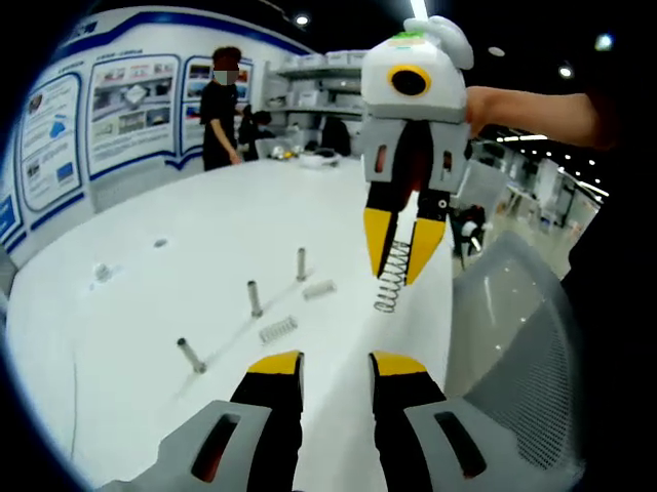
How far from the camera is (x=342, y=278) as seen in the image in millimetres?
378

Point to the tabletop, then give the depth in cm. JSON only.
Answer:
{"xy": [154, 287], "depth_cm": 28.2}

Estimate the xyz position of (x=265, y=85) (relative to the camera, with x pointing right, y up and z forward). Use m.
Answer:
(-0.905, 2.238, 2.218)

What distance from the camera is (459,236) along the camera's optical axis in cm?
98.0

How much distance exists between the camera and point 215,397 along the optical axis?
0.171 meters

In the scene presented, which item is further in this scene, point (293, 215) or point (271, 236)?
point (293, 215)

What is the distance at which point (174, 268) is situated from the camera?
0.335m

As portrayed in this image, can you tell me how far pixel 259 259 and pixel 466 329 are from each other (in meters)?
0.393

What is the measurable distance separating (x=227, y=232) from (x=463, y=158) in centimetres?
48.5

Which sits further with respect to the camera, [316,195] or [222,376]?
[316,195]

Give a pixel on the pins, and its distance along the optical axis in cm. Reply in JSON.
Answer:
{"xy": [254, 298], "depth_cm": 26.3}

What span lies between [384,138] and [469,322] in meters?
0.323

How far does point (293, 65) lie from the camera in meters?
2.056

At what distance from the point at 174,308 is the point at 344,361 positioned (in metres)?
0.261

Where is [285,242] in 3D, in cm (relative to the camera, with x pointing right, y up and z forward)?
(-9.9, 1.8, 45.9)

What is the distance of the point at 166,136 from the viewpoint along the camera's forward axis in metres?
1.433

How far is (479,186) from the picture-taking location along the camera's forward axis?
42.77 inches

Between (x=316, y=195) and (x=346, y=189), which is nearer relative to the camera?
(x=316, y=195)

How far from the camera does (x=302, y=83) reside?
8.686ft
